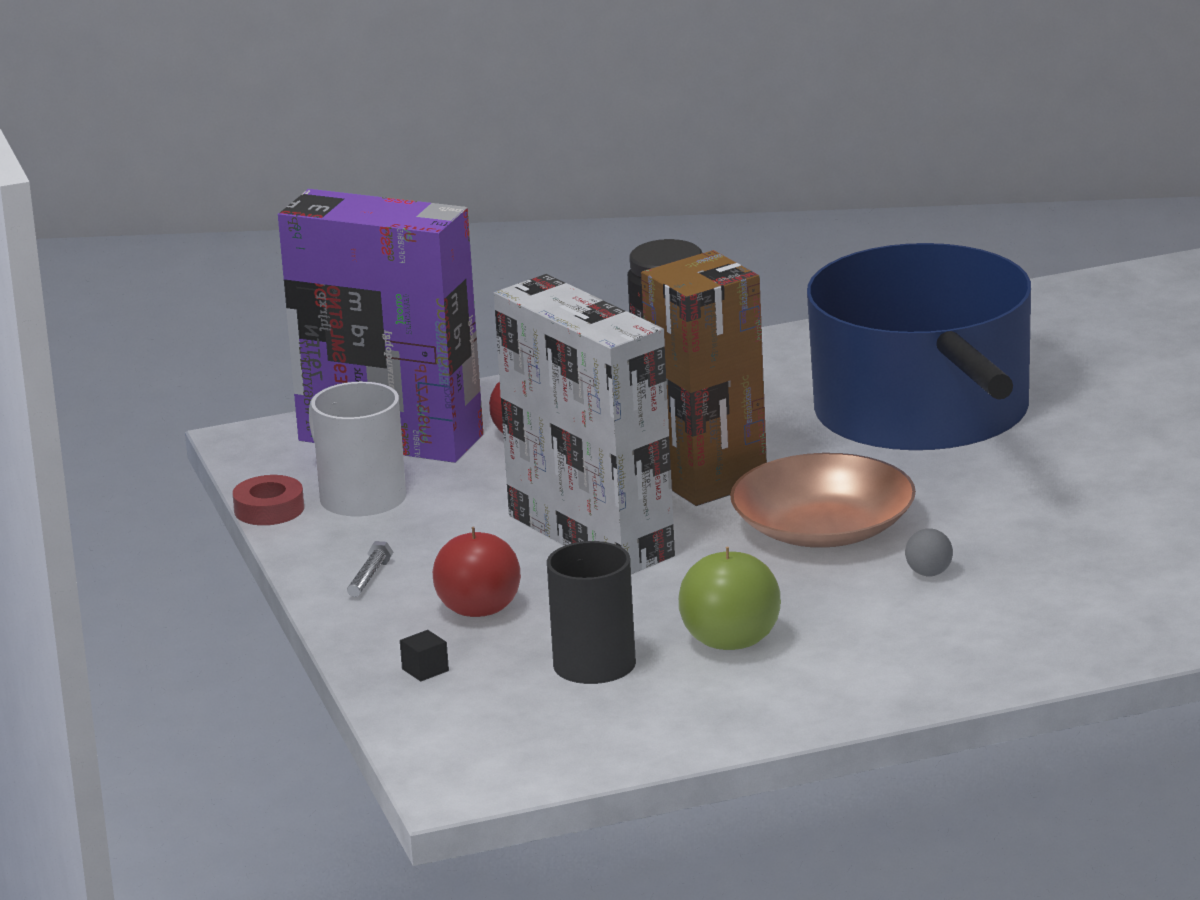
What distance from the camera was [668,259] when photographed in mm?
3829

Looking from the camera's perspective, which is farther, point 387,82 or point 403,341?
point 387,82

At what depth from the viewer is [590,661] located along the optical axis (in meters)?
3.401

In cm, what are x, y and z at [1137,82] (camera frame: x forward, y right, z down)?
(609.1, 76.9, -52.6)

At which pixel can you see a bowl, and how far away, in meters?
[823, 498], 3.677 meters

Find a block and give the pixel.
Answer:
(424,655)

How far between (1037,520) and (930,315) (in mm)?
347

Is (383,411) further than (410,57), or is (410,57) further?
(410,57)

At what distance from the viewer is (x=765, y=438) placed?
370.1 centimetres

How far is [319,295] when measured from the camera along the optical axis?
3.770 m

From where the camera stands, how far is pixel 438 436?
12.413 feet

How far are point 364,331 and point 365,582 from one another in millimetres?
293

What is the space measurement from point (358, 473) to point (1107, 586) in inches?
25.87

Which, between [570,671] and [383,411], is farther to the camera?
[383,411]

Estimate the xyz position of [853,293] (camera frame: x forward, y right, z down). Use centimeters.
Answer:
(388.8, 23.1, -14.3)

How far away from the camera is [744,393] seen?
367.1 centimetres

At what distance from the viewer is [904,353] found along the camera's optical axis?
372.2cm

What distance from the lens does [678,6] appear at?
6061mm

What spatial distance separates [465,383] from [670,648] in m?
0.433
